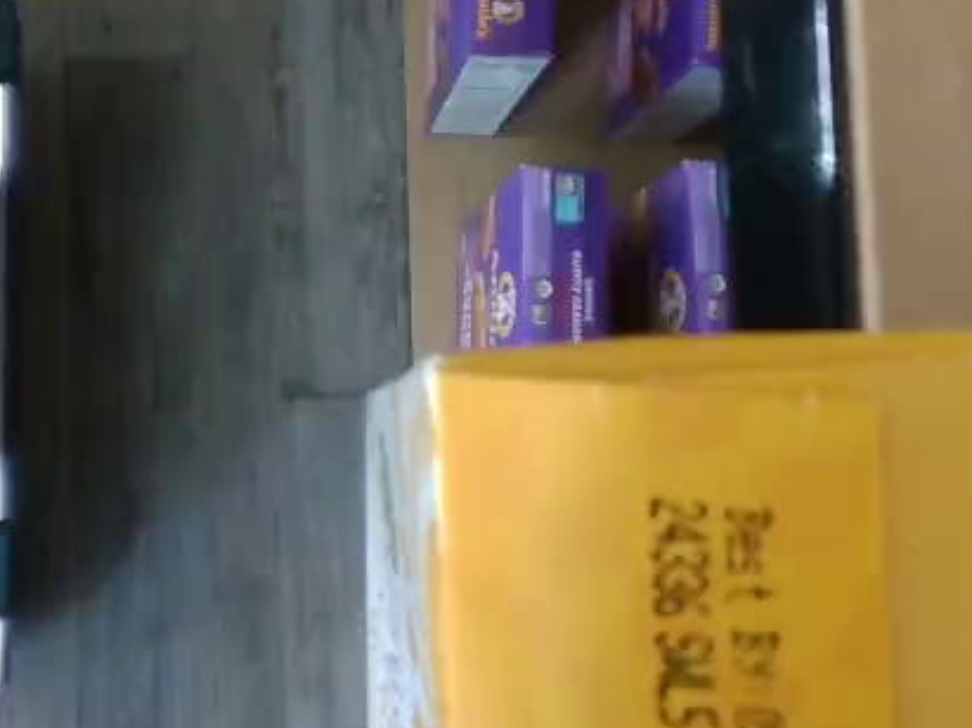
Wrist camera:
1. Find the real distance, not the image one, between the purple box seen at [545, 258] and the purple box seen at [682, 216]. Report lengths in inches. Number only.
3.3
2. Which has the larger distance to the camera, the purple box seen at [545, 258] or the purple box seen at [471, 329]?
purple box seen at [471, 329]
